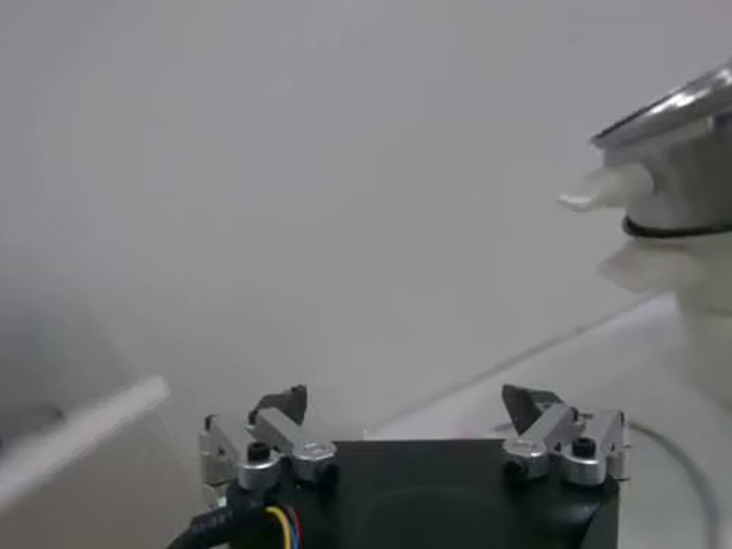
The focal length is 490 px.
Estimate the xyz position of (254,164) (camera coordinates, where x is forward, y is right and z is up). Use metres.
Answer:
(0.618, -0.140, 0.137)

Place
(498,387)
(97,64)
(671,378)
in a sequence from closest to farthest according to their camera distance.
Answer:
(671,378), (498,387), (97,64)

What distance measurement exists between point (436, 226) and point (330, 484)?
482 mm

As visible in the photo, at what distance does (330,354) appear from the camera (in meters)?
0.646

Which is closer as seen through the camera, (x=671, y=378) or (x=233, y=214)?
(x=671, y=378)

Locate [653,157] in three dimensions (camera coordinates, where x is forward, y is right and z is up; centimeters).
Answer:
(28.8, 17.3, 7.0)

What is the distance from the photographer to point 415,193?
0.606 metres

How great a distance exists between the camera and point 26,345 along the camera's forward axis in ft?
2.229

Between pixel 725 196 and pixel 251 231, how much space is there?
1.658 feet

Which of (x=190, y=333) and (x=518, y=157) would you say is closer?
(x=518, y=157)

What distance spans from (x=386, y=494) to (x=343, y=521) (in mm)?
18

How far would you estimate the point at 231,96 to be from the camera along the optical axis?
609 millimetres

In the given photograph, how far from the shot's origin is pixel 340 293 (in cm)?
63.2

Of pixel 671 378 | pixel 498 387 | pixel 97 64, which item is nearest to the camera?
pixel 671 378

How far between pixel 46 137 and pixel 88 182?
0.251 feet

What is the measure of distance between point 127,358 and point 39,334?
12.6 cm

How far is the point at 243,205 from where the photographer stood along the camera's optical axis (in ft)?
2.054

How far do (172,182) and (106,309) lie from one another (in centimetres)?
19.4

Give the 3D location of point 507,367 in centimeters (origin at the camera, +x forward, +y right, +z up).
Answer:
(61.6, 18.0, -11.8)

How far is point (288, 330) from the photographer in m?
0.645

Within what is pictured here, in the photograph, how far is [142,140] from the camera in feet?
2.054

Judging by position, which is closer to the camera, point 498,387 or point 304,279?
point 498,387

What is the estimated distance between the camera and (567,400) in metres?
0.473
